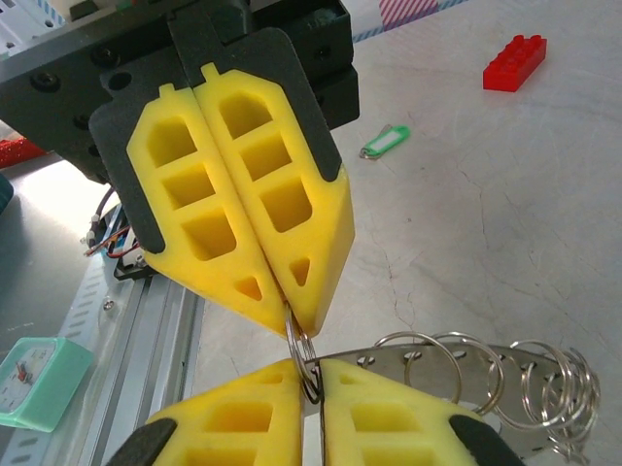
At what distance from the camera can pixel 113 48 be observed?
0.320 ft

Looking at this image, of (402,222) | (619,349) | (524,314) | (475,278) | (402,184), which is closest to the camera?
(619,349)

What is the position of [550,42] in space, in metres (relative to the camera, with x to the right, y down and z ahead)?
(0.254, -0.200, 0.393)

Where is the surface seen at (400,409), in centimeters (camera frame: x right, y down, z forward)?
(1.7, 3.2, 7.0)

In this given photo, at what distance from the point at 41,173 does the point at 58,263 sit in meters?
0.302

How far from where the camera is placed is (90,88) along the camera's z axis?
10.3 cm

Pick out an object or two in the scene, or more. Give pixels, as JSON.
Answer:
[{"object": "keyring", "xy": [303, 351]}, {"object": "flat metal strip", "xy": [389, 357]}]

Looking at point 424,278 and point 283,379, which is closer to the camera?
point 283,379

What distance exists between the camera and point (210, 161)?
87 mm

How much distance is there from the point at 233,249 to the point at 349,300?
18.3cm

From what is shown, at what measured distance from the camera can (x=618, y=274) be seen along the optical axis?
0.217 m

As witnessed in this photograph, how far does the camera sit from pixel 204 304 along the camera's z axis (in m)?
0.311

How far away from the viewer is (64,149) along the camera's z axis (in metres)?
0.114

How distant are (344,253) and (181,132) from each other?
0.163ft

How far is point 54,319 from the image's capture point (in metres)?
0.361

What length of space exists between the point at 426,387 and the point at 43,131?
14.3 cm

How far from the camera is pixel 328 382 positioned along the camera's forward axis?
76mm

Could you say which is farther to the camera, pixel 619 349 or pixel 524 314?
pixel 524 314
